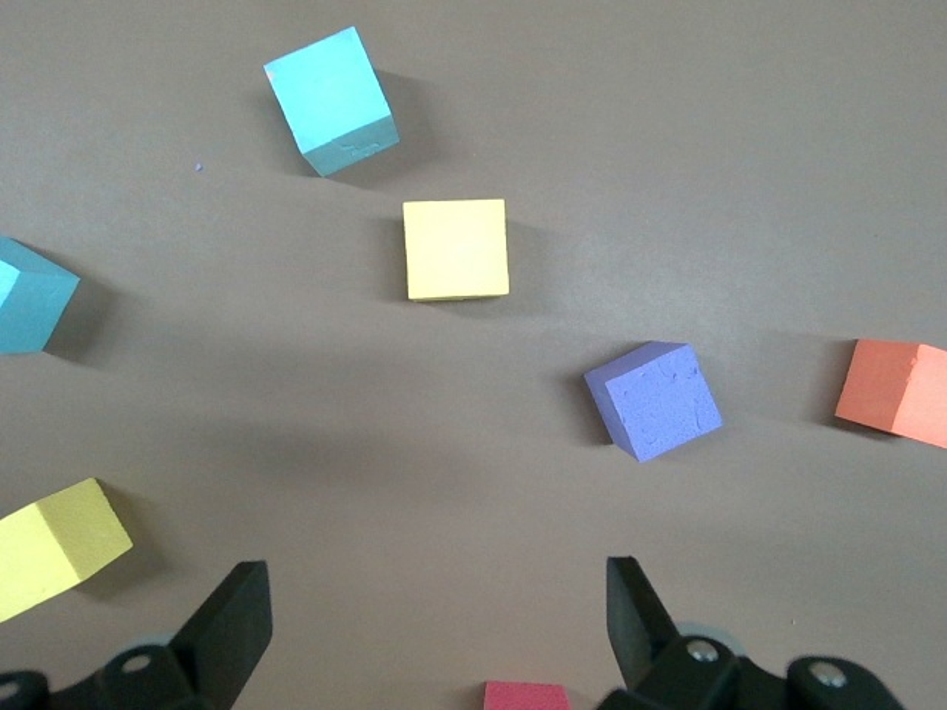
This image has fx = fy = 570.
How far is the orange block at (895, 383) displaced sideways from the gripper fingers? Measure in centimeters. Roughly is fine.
Just about 30cm right.
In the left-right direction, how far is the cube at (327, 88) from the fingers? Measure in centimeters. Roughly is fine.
Best guess: 8cm left.
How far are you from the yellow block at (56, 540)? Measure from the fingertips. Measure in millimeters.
327mm.
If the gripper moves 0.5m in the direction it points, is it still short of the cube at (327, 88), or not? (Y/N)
N
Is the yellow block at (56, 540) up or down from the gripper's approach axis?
Go down.
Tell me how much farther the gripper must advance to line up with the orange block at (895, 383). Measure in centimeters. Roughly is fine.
I'd say 22cm.
